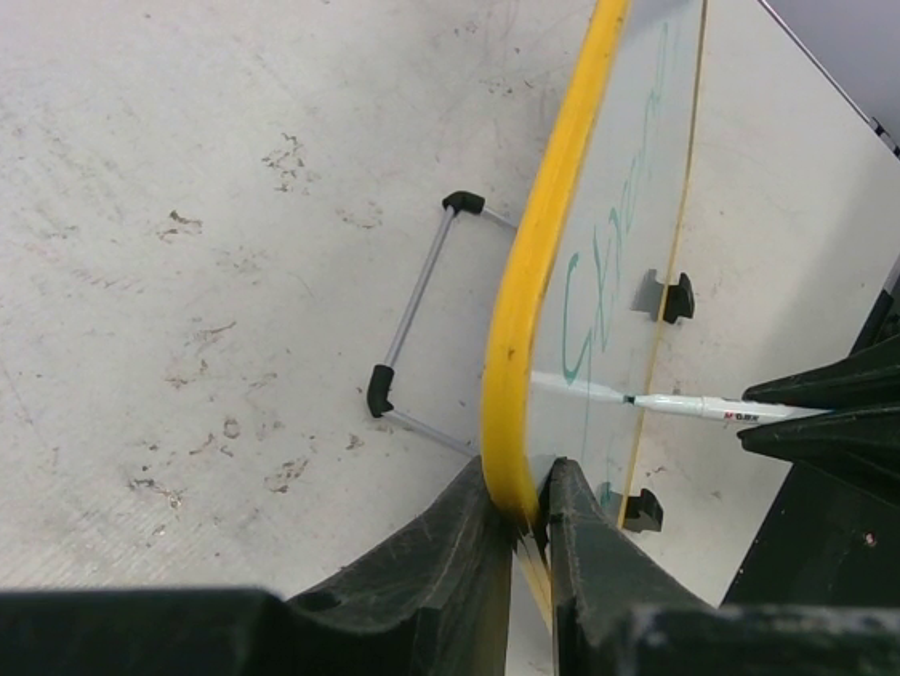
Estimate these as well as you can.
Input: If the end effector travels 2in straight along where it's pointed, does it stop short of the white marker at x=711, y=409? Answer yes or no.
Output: yes
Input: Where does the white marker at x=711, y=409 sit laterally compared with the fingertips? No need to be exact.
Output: right 7cm
